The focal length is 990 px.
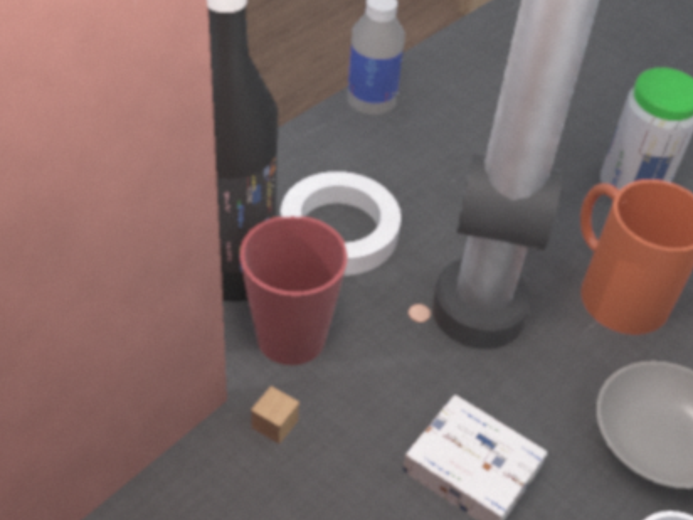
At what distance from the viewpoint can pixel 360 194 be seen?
967mm

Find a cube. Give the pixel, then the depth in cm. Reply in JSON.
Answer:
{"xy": [275, 414], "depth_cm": 78.2}

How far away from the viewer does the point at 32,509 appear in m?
0.677

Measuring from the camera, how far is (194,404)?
776mm

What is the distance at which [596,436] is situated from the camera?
2.686 ft

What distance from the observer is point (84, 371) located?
63.6 cm

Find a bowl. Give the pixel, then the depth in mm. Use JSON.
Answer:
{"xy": [670, 424], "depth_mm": 827}

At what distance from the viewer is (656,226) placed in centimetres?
90.2

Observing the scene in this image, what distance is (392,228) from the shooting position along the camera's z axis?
932mm

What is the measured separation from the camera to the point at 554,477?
790 mm
